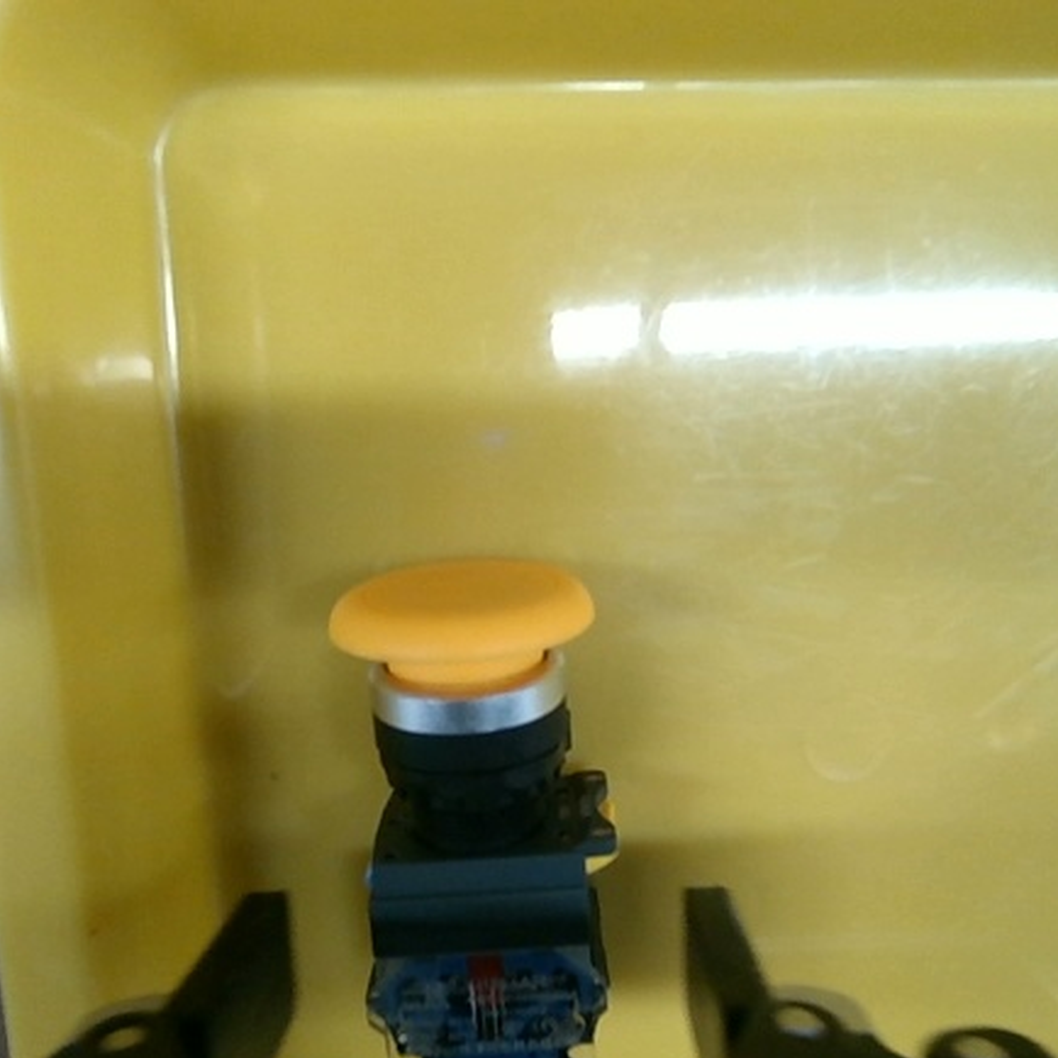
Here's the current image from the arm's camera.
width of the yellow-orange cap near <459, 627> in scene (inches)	1.5
